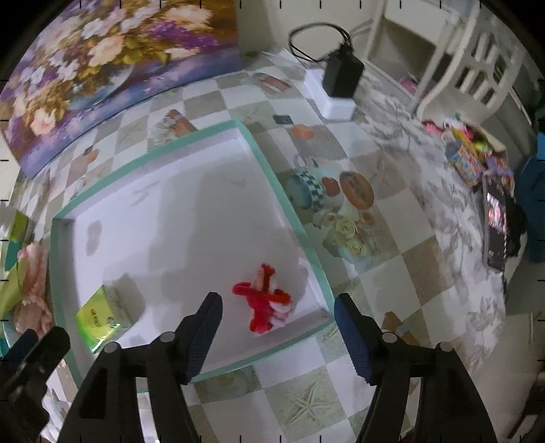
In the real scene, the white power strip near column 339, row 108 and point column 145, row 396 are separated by 435 mm, point to point.
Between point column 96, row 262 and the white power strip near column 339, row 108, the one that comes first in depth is point column 96, row 262.
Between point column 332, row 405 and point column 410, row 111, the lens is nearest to point column 332, row 405.
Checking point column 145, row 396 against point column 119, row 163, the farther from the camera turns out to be point column 119, row 163.
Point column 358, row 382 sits 161 mm from the camera.
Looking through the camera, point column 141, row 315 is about 168 mm away.
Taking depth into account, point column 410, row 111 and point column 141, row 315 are 558 mm apart.
